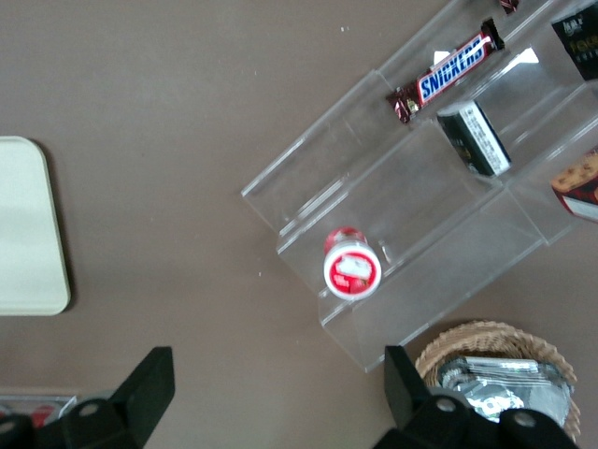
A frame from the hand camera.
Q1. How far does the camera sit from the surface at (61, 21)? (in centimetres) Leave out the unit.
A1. 46.4

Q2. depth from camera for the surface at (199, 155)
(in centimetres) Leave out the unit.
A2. 49.7

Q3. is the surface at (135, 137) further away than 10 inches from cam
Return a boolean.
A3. True

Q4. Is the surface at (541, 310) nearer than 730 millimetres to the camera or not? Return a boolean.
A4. True

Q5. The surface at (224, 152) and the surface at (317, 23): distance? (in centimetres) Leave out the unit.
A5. 20.3

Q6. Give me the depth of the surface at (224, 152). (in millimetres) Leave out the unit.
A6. 495

